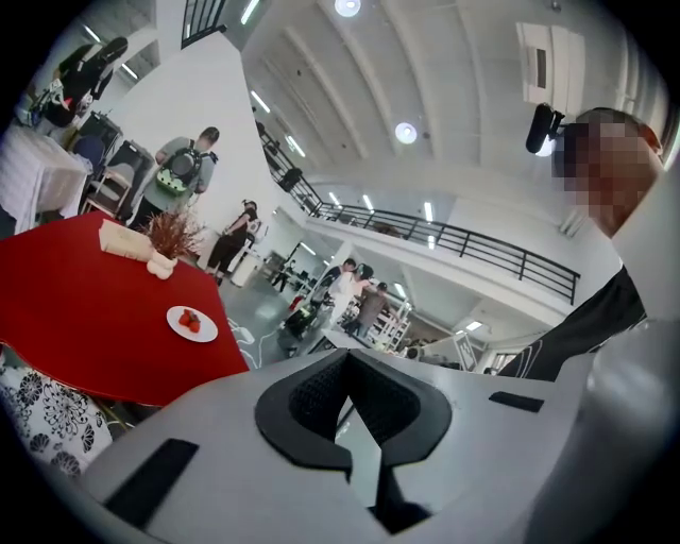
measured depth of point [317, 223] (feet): 16.8
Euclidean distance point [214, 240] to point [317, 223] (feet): 10.3
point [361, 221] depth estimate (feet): 15.6
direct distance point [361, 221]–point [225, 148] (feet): 12.6
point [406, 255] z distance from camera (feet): 10.7
